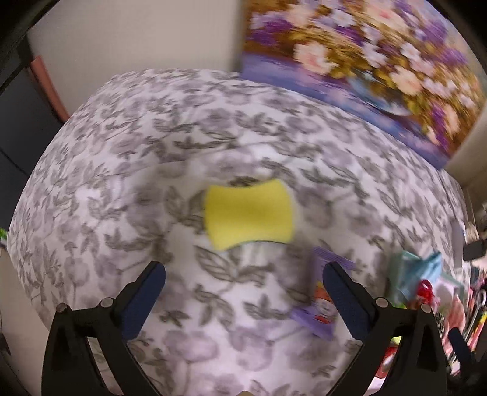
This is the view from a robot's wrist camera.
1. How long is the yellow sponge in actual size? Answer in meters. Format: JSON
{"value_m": 0.096}
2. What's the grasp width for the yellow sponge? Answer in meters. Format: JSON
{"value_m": 0.059}
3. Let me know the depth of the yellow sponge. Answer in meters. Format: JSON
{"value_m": 0.195}
